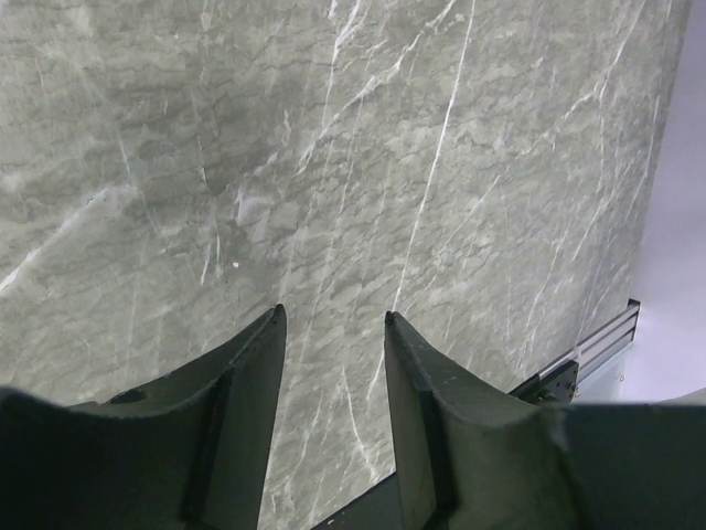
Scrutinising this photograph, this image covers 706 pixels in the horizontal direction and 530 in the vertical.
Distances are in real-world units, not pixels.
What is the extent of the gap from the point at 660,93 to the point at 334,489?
0.58 metres

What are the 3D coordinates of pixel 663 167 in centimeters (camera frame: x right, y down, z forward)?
(42.8, -13.8, 58.5)

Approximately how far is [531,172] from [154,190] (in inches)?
13.11

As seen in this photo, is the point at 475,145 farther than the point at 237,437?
Yes

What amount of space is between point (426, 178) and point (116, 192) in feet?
0.69

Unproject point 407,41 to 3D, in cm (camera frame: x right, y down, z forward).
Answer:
(3.7, -14.9, 28.2)

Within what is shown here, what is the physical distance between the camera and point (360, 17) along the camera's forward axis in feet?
0.84

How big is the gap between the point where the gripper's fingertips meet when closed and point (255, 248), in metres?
0.13

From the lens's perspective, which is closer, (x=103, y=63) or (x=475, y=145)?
(x=103, y=63)

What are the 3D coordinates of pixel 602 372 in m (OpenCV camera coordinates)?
(0.396, 0.165, 0.673)

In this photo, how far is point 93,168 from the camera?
0.656ft

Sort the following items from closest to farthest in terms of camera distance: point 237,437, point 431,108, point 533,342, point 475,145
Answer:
point 237,437
point 431,108
point 475,145
point 533,342

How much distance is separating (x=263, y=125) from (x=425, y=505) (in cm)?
21.7

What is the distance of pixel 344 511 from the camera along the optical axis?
38.8 cm

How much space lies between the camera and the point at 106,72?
0.631 feet

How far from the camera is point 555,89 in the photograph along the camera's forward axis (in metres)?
0.39

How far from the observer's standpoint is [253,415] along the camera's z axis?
4.05 inches

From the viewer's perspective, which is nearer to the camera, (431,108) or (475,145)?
(431,108)

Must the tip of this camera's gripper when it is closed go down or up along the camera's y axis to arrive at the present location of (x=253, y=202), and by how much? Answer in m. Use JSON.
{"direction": "up", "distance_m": 0.056}

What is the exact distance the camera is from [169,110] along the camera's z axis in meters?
0.21

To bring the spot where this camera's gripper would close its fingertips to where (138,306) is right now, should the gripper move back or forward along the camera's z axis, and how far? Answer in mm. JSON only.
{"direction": "forward", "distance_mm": 81}

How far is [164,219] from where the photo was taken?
0.739 feet

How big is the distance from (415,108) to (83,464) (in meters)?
0.30

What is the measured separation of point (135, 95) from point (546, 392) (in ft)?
1.79

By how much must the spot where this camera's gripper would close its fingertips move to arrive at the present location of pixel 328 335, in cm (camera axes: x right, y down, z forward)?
(-1.1, 3.1, 16.6)

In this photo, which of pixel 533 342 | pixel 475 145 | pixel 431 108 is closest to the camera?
pixel 431 108

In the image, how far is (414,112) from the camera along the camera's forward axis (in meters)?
0.30
